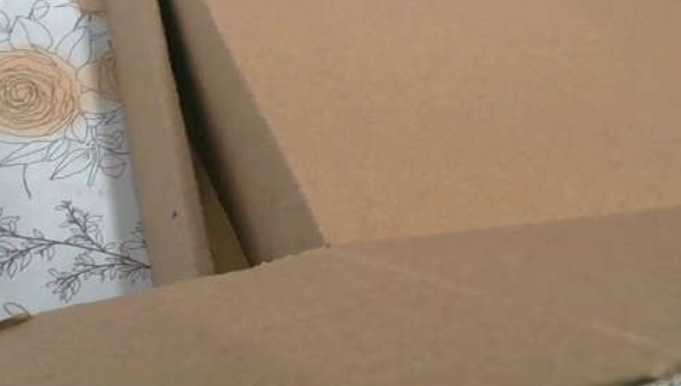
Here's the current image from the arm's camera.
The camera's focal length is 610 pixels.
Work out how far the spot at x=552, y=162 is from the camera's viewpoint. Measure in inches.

About 6.1in.

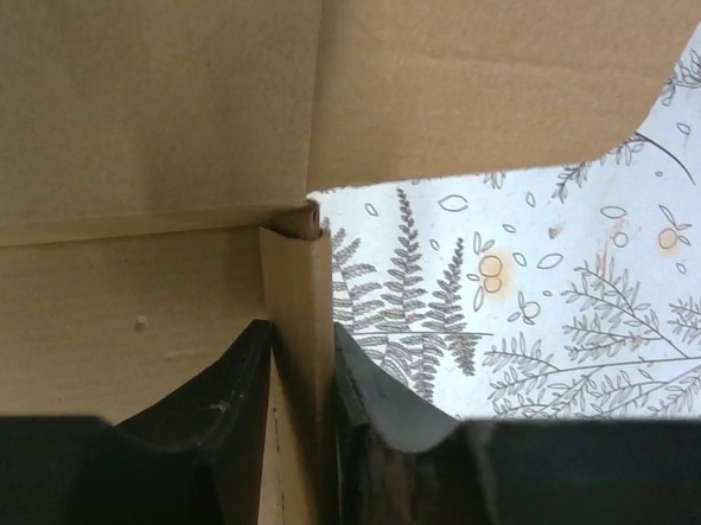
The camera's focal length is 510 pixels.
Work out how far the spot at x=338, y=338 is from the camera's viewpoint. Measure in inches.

About 5.1in.

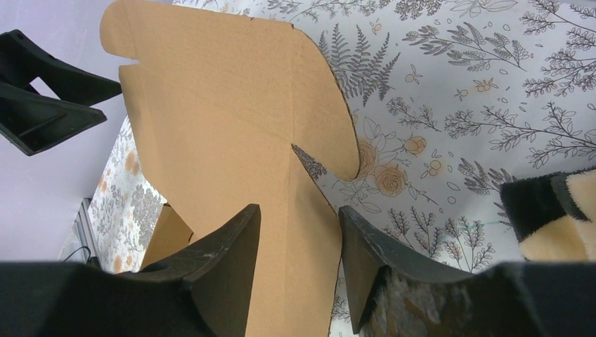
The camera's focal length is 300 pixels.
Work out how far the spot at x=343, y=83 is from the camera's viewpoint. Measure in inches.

About 13.1in.

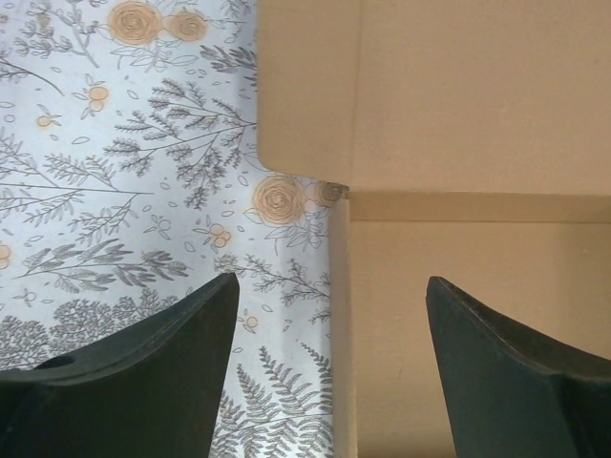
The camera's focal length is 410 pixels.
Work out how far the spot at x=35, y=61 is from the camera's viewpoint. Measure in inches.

About 12.7in.

